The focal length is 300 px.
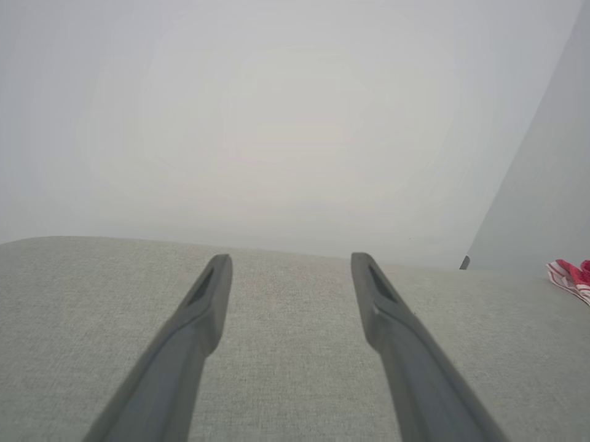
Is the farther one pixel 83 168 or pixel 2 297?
pixel 83 168

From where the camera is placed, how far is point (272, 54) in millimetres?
490

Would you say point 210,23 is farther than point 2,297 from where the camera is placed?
Yes

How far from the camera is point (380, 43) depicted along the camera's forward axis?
19.54 inches

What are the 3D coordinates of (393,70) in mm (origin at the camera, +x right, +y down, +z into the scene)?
(172, -266, 519)

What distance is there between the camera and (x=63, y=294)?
290 millimetres

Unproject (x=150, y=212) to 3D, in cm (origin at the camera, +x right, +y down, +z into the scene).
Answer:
(-29.4, -1.9, 61.3)

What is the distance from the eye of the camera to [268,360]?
0.250 m

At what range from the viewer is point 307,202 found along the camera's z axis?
63.2 centimetres

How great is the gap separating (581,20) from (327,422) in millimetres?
770

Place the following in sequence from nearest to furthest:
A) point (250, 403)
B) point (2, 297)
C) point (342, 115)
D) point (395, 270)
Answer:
point (250, 403)
point (2, 297)
point (395, 270)
point (342, 115)

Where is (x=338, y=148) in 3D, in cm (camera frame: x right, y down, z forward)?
(8.4, -14.1, 58.0)

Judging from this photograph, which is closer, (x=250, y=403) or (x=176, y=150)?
(x=250, y=403)

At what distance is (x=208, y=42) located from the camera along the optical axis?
0.474 m

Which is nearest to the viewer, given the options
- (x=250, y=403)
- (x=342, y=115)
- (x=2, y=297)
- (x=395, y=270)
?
(x=250, y=403)

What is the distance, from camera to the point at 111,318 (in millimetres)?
269

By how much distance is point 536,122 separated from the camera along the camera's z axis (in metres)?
0.594

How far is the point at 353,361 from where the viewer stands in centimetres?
25.9

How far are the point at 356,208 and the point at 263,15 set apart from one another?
395 millimetres

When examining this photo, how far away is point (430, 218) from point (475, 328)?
1.276ft

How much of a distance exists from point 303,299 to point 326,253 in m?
0.373

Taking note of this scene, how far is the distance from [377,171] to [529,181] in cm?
35.4

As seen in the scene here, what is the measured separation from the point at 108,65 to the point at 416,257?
0.731 meters
